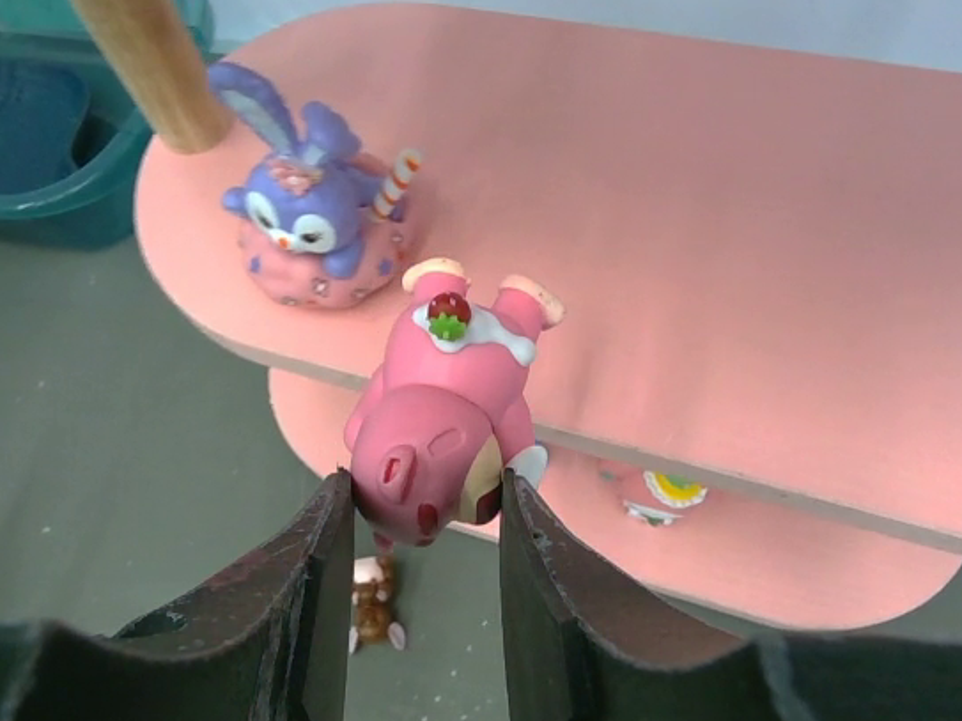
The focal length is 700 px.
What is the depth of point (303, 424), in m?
0.41
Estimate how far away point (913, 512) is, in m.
0.19
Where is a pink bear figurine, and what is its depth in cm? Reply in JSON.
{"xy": [440, 420], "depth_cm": 14.0}
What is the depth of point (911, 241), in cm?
22.6
